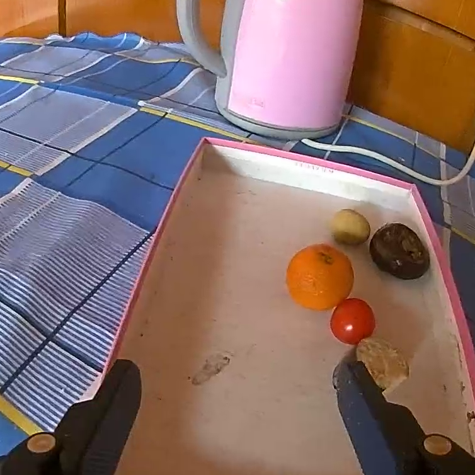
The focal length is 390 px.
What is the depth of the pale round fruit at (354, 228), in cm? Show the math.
Physical size ≈ 3.1 cm
Edge pixels: (330, 221), (370, 234)
Size in the image = √((370 − 330)² + (234 − 221)²) = 42 px
Depth = focal length × physical size / size in the image = 390 × 3.1 / 42 = 28.8 cm
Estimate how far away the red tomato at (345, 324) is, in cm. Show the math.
Physical size ≈ 2.6 cm
Edge pixels: (332, 334), (371, 308)
Size in the image = √((371 − 332)² + (334 − 308)²) = 47 px
Depth = focal length × physical size / size in the image = 390 × 2.6 / 47 = 21.6 cm
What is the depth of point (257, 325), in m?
0.220
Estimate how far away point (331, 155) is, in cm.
37.7
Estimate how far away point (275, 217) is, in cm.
29.2
